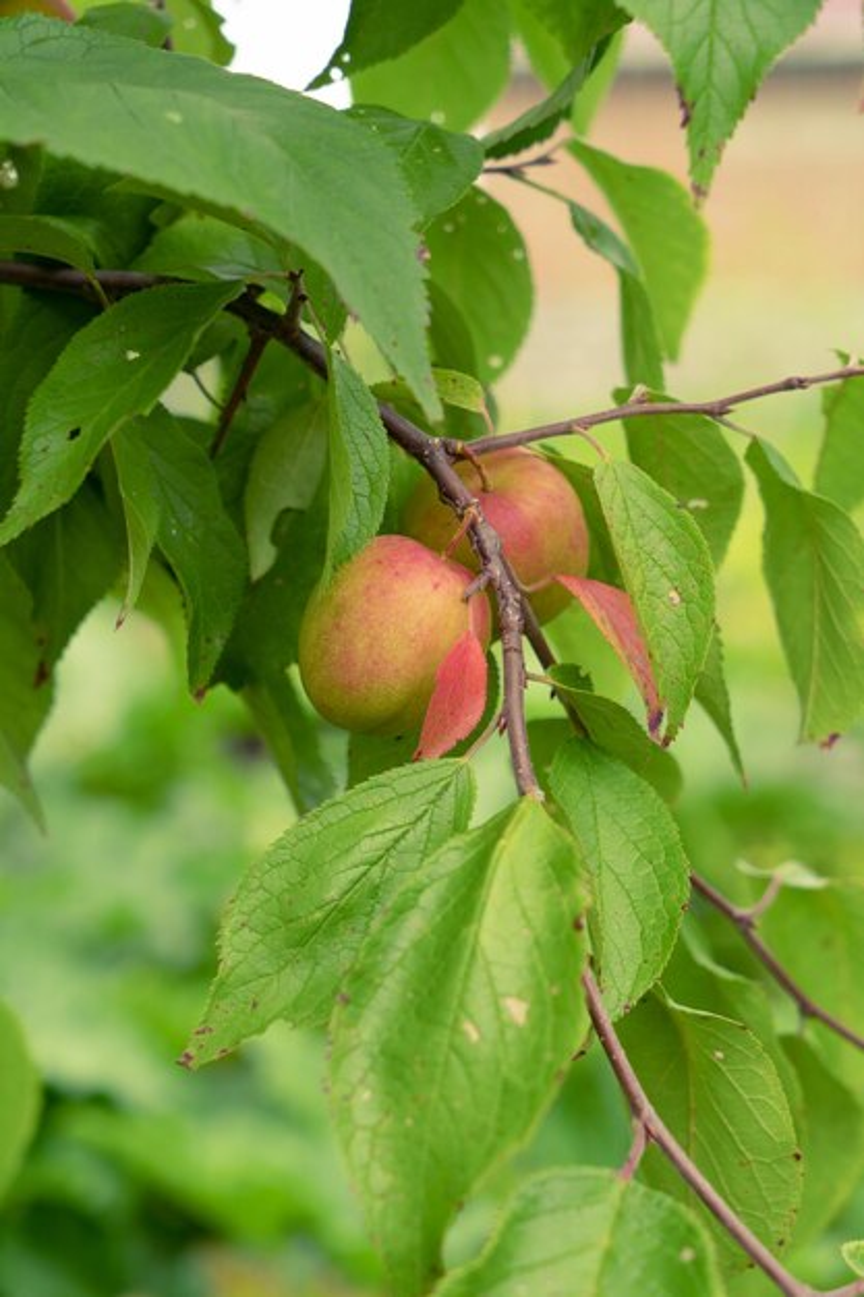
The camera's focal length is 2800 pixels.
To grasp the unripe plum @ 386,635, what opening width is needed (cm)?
About 4.2 centimeters.

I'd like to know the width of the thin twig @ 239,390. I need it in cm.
About 0.3 centimeters.

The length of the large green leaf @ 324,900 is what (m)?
About 0.077 meters.

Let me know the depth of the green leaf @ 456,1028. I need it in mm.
About 501 millimeters.

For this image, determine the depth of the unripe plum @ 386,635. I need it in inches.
About 23.4 inches.

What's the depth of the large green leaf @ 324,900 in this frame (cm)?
About 54.1 centimeters.

